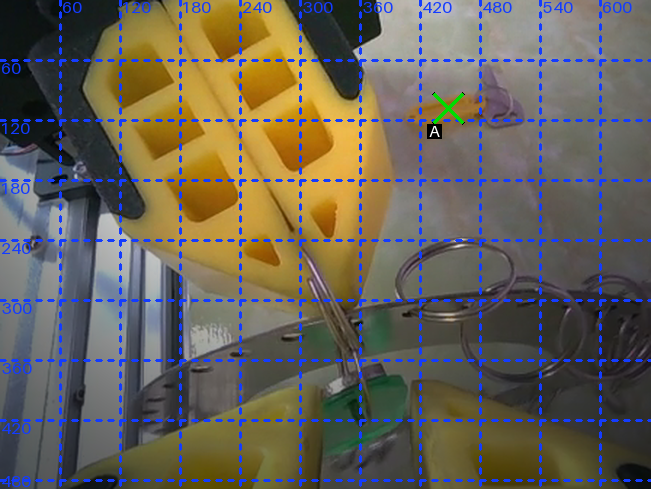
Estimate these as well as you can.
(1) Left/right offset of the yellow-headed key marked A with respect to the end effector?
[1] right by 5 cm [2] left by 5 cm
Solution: 1
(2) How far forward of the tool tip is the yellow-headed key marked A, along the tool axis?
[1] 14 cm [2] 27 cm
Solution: 2
